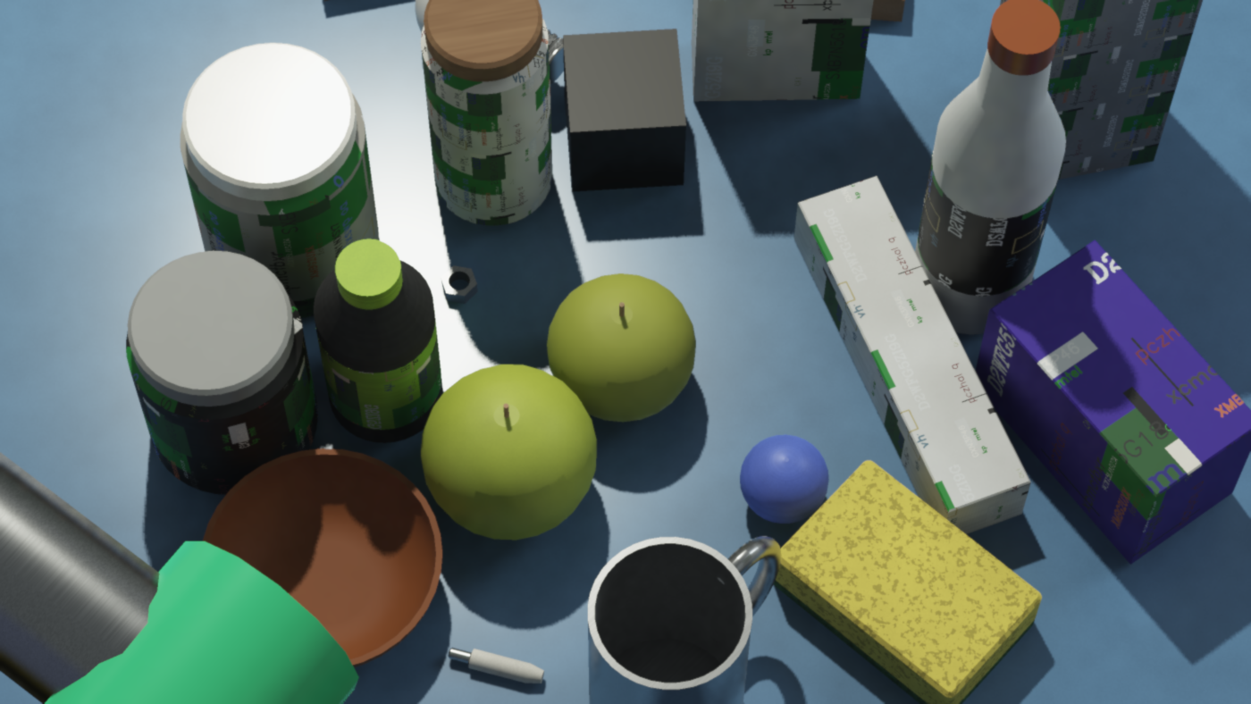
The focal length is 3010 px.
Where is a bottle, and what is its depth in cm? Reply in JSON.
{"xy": [378, 343], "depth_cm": 140.0}
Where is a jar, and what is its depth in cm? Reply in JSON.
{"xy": [279, 163], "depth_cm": 140.6}
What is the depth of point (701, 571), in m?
1.351
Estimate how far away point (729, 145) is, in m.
1.562
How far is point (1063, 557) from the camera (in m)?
1.454
